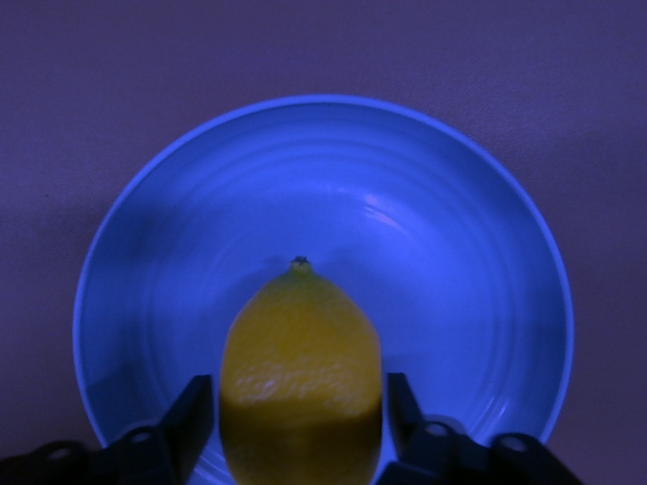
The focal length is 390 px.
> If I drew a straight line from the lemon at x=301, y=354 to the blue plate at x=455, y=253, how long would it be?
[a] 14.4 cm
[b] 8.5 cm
[b]
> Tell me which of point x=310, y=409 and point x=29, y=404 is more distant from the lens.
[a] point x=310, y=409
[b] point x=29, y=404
[b]
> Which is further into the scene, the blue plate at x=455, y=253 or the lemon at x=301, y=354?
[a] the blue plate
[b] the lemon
[a]
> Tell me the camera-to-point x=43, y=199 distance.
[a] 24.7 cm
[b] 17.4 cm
[b]
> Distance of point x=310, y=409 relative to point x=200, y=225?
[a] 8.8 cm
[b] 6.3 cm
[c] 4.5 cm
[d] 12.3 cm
[a]
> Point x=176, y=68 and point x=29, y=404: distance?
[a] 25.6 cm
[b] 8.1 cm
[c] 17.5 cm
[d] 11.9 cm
[c]
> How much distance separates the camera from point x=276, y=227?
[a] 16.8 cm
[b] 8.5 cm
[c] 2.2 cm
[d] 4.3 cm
[a]
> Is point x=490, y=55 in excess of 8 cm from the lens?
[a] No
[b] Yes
[b]
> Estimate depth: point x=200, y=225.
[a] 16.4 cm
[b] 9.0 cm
[a]
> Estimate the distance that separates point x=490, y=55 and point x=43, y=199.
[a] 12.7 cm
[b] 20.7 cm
[b]
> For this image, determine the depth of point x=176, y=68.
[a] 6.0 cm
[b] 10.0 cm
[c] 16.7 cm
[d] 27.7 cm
[c]
